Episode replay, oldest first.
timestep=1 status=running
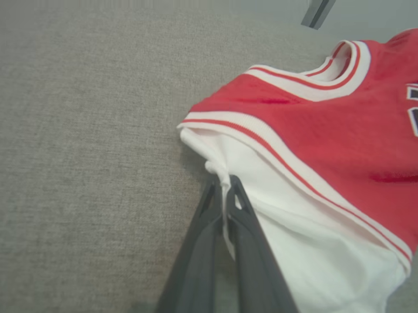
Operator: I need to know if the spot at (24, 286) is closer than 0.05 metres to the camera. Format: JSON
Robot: {"answer": false}
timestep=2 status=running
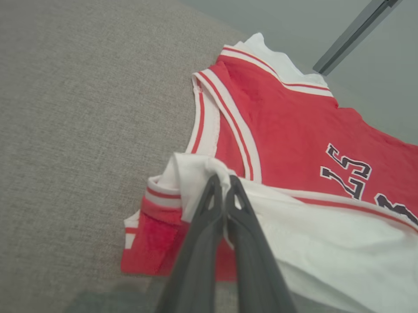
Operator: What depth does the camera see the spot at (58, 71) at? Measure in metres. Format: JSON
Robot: {"answer_m": 0.167}
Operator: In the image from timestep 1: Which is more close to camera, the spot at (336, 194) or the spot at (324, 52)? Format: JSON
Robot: {"answer": "spot at (336, 194)"}
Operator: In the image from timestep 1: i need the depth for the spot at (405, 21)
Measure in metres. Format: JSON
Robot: {"answer_m": 0.563}
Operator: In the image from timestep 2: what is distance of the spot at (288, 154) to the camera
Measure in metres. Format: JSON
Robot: {"answer_m": 0.193}
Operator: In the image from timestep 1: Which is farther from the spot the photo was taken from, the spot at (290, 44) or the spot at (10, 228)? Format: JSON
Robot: {"answer": "spot at (290, 44)"}
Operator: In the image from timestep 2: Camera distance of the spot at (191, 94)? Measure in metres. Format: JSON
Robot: {"answer_m": 0.201}
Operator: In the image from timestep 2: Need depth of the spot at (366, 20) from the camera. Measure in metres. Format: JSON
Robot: {"answer_m": 0.519}
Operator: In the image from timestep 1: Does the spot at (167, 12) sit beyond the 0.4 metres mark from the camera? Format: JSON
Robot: {"answer": false}
